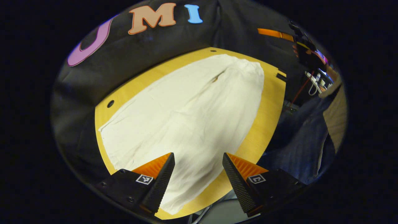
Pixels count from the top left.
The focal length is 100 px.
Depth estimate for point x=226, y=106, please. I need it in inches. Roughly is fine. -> Approximately 10 in.
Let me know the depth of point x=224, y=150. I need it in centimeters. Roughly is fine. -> Approximately 20 cm.
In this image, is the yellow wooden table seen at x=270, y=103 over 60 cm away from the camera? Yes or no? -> No.
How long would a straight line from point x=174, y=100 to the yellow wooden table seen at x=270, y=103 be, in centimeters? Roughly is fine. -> That's roughly 33 cm.
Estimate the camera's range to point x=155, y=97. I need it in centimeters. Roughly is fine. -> Roughly 32 cm.
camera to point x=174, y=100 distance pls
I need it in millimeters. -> Roughly 297 mm from the viewpoint.
